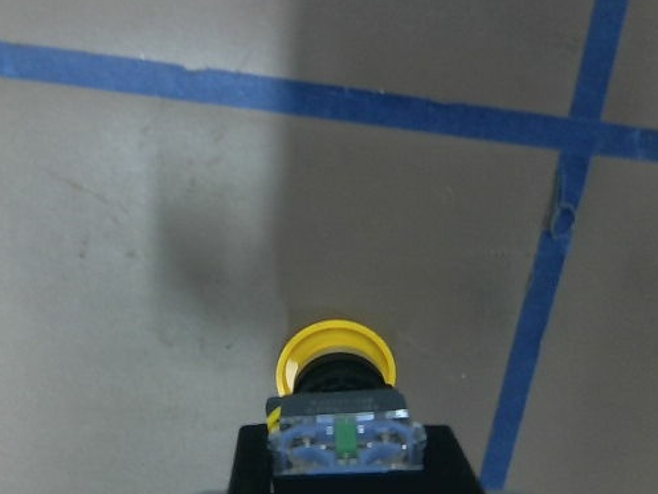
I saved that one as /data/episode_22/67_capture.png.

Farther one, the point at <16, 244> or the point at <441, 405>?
point at <441, 405>
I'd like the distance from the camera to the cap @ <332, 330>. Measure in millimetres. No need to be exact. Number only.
198
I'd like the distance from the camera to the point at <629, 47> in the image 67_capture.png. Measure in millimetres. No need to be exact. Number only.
186
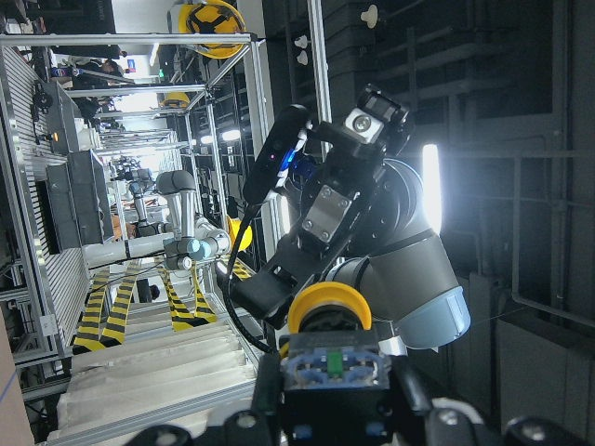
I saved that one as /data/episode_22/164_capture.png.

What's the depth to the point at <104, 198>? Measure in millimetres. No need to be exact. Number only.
1933
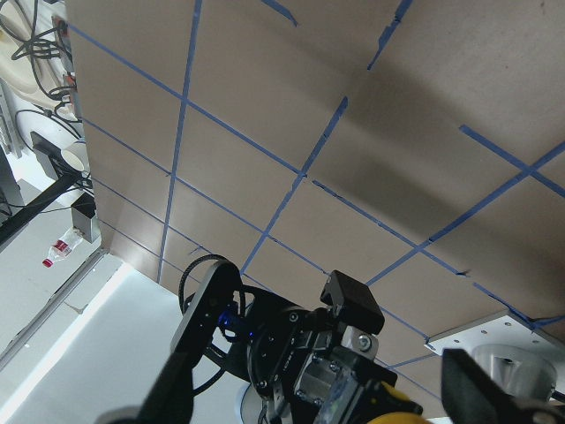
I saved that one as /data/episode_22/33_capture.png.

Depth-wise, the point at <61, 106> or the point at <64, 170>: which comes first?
point at <61, 106>
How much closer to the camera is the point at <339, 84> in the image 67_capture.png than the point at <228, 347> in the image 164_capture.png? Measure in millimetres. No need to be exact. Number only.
2908
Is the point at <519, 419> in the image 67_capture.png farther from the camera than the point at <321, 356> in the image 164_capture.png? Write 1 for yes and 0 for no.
1
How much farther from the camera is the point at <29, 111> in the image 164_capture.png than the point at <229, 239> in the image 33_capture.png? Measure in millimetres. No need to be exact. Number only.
789
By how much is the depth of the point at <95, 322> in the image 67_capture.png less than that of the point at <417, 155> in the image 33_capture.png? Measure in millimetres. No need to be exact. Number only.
378
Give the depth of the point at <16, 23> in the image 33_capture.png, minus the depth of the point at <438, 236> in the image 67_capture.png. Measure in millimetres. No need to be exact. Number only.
670
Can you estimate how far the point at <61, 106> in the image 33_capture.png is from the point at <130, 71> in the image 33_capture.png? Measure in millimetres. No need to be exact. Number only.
393
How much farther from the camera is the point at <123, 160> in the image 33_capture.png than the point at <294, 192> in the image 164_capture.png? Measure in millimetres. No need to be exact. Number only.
610
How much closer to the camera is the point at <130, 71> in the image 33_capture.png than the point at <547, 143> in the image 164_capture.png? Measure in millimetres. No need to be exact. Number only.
2028
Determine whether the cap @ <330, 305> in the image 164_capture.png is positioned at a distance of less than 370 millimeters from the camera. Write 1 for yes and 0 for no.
1
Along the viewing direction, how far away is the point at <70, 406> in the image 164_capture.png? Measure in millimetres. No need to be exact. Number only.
2450
